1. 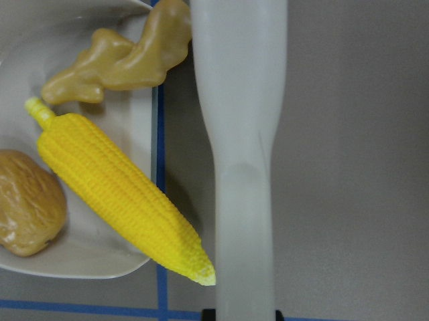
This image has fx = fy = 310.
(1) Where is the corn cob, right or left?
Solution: left
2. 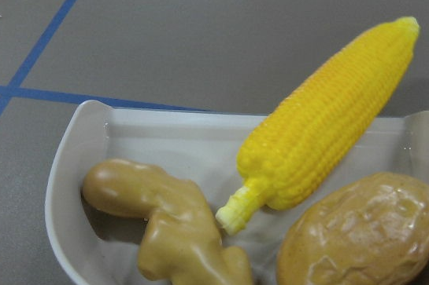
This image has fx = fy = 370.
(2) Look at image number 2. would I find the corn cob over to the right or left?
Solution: right
